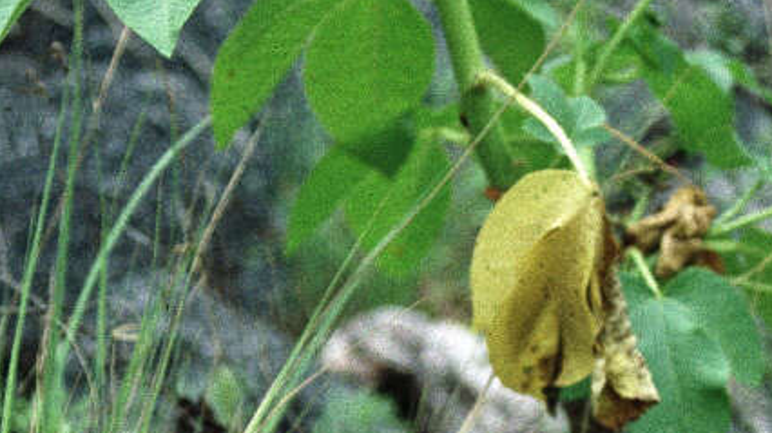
Question: In the real world, how wide is the yellow wilted leaf seen at (542, 279) in mm? Number only.
Answer: 44

Question: Next, the distance between the young plant seen at (609, 252) and the yellow wilted leaf seen at (542, 279). Give it in mm. Number only.
Answer: 32

